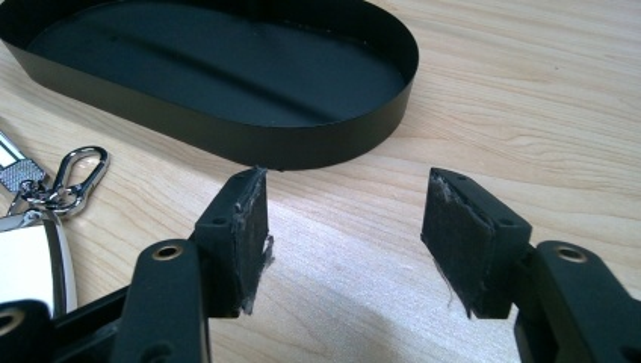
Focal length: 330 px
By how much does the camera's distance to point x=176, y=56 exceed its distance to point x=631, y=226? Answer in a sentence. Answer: Point x=176, y=56 sits 8.1 cm further back.
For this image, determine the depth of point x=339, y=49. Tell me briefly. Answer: Roughly 24.9 cm.
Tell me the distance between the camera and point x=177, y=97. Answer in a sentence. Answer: Point x=177, y=97 sits about 20.8 cm away.
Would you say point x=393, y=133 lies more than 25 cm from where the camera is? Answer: No
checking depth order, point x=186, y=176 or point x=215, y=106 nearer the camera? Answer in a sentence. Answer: Point x=186, y=176 sits closer.
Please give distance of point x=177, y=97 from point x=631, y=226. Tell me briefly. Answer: Around 25.6 cm, point to point.
